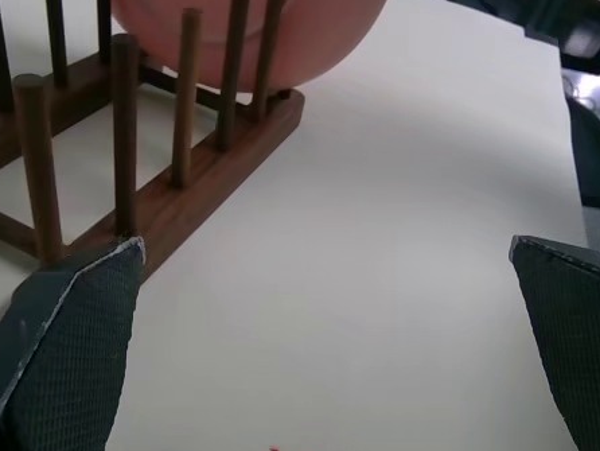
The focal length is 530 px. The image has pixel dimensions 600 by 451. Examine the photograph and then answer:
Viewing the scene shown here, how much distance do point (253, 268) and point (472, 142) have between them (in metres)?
0.201

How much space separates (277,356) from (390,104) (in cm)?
23.1

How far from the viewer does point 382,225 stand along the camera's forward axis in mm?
267

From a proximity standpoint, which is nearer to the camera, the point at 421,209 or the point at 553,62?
the point at 421,209

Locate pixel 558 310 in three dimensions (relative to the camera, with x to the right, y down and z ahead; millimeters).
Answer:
(42, 14, 88)

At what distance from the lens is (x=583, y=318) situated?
8.1cm

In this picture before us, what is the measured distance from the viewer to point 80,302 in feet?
0.244

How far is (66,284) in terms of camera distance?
7.3 centimetres

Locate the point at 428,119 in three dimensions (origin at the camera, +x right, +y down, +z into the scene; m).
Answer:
(0.088, -0.073, 0.367)

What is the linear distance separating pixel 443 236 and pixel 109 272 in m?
0.211

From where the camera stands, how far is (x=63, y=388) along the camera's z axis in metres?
0.068

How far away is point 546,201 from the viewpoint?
31.8 centimetres

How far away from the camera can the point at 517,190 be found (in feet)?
1.051

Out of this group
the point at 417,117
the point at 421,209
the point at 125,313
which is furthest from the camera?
the point at 417,117

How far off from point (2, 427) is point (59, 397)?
0.011 metres

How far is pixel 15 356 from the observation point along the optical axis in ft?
0.202

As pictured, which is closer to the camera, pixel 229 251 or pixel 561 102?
pixel 229 251

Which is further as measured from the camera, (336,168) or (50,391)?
(336,168)

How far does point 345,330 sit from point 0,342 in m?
0.160

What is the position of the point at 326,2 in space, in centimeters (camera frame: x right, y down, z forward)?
(1.3, -10.8, 25.4)

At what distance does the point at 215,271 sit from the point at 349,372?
6.7 centimetres

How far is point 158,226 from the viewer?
211 mm

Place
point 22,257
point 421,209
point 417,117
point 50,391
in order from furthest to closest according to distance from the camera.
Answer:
1. point 417,117
2. point 421,209
3. point 22,257
4. point 50,391
